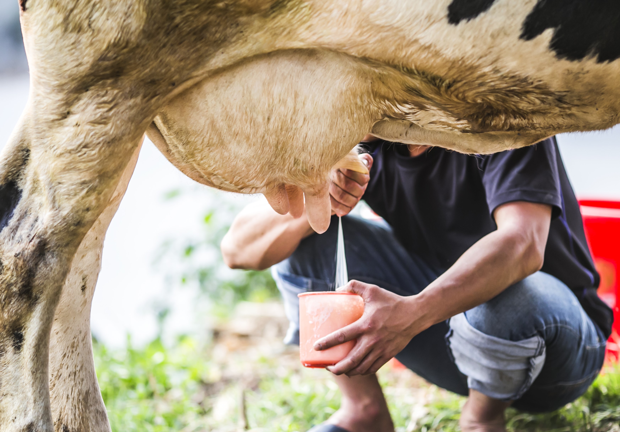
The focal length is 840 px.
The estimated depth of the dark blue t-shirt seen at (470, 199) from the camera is 164 cm.
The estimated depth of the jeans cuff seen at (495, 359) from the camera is 151 cm.
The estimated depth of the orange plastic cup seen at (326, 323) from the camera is 131 cm.
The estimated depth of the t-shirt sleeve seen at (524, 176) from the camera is 145 cm.
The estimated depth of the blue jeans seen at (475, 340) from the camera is 152 cm.
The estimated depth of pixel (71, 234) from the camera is 112 cm.
